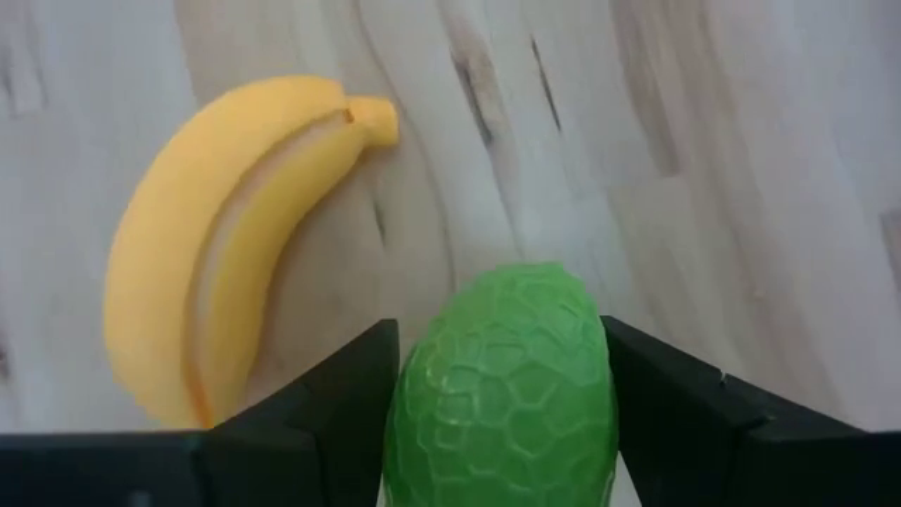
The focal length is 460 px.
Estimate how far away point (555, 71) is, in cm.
13.2
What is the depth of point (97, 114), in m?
0.136
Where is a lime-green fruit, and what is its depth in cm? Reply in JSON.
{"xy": [501, 420], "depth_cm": 7.2}
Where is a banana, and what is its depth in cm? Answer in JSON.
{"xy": [255, 159], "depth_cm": 10.3}
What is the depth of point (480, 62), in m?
0.133
